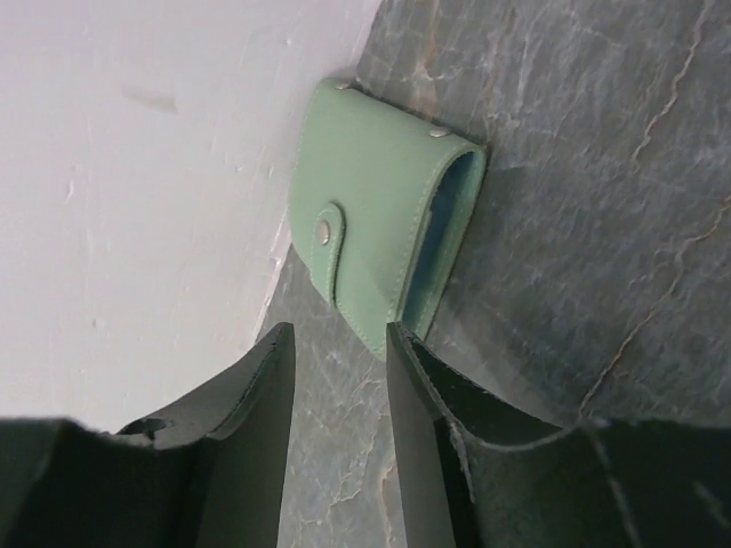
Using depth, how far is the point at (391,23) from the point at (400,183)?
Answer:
Roughly 8.1 centimeters in a straight line.
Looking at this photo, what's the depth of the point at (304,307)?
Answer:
The camera is 26.4 centimeters from the point at (304,307).
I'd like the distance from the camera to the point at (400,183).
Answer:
That's 15.8 centimeters.
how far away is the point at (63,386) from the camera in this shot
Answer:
It's roughly 29.1 centimeters from the lens.
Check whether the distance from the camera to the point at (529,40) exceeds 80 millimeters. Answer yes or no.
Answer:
Yes
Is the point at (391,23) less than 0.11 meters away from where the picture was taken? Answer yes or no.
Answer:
No
